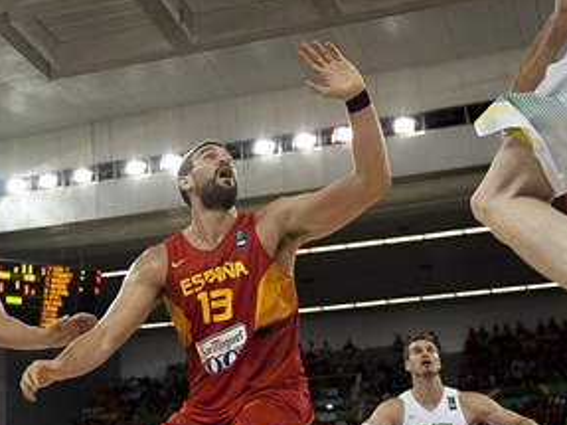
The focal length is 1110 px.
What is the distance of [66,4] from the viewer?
19218 mm

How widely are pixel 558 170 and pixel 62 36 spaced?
18786 mm

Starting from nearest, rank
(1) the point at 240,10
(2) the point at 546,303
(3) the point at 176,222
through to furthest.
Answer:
1. (1) the point at 240,10
2. (3) the point at 176,222
3. (2) the point at 546,303

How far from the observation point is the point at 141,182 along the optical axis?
24.3 m

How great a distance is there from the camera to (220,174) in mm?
5425

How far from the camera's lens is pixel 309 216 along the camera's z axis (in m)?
5.22

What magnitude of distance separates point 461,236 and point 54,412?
11433mm

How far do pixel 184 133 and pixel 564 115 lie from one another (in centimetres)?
2166

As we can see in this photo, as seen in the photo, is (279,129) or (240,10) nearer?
(240,10)

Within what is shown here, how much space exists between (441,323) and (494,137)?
10.9 meters

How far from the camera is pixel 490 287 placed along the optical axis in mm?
29496

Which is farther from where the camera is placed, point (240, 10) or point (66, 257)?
point (66, 257)

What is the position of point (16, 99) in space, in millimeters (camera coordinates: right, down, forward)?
(-5663, -2390, 23471)

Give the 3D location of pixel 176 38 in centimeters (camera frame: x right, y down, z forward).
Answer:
(-196, -319, 2034)

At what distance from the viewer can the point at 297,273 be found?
26.9m

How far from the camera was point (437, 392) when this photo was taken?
8365 millimetres

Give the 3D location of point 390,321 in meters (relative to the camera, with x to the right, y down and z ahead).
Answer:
(2.98, 3.04, 31.45)

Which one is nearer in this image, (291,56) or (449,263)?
(291,56)

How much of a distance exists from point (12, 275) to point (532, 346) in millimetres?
15381

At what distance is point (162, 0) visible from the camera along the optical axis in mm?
19318

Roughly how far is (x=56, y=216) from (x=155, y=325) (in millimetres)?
8128

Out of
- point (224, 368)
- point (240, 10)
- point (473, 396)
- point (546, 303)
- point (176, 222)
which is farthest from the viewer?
point (546, 303)

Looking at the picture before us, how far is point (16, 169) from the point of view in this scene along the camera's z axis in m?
25.1
